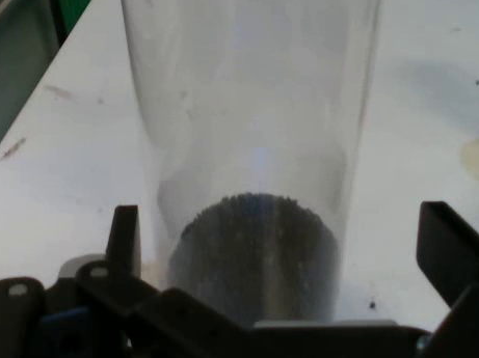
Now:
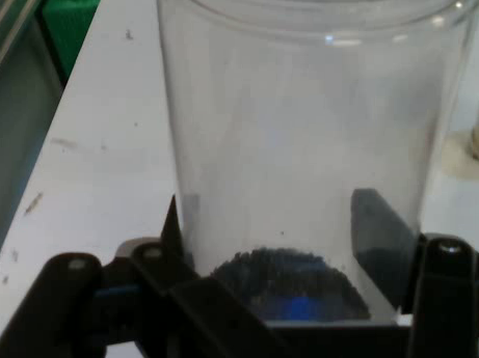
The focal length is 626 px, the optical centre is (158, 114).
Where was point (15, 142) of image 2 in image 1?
[4, 103]
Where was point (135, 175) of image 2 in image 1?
[130, 135]
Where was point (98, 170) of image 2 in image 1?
[89, 124]
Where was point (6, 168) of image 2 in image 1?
out of view
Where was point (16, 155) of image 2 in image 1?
[3, 117]
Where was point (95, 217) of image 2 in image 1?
[79, 171]
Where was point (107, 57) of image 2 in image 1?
[117, 13]
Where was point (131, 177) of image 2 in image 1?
[125, 136]
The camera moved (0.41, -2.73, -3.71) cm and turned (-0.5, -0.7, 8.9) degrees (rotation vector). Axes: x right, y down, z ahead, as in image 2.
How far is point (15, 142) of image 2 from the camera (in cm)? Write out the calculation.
Match in image 1: (4, 103)
Lens distortion: small
Without the rotation = (4, 103) rotated by (0.5, 0.7, -8.9) degrees = (12, 121)
Shift in y = 121 − 142 = -21 px
Pixels from centre = 121 − 114 = 7 px
Depth = (focal length × move down − pixels from centre × move ahead) ÷ shift = (626 × (-2.73) − 7 × (-3.71)) ÷ (-21) = (-1708.98 − (-25.97)) ÷ (-21) = -1683.01 ÷ (-21) = 80.1 cm
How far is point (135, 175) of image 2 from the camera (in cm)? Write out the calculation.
Match in image 1: (130, 135)
Lens distortion: small
Without the rotation = (130, 135) rotated by (0.5, 0.7, -8.9) degrees = (141, 133)
Shift in y = 133 − 175 = -42 px
Pixels from centre = 133 − 114 = 19 px
Depth = (focal length × move down − pixels from centre × move ahead) ÷ shift = (626 × (-2.73) − 19 × (-3.71)) ÷ (-42) = (-1708.98 − (-70.49)) ÷ (-42) = -1638.49 ÷ (-42) = 39.0 cm
